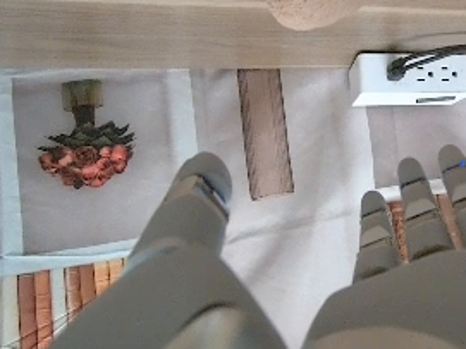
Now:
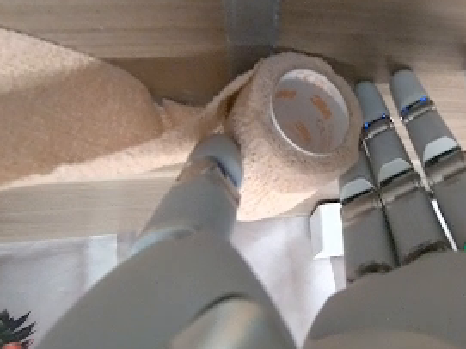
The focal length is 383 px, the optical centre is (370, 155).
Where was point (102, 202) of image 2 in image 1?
[182, 30]
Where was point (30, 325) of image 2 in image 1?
[130, 134]
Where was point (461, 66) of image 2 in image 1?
out of view
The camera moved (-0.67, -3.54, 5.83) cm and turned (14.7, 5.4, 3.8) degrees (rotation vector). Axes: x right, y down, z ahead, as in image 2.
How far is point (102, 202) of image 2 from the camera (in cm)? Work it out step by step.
In image 1: (182, 30)
Lens distortion: small, but non-square pixels can throw off triangulation
Depth ≈ 29.4 cm
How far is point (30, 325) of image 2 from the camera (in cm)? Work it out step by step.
In image 1: (130, 134)
Lens distortion: small, but non-square pixels can throw off triangulation
Depth ≈ 35.3 cm
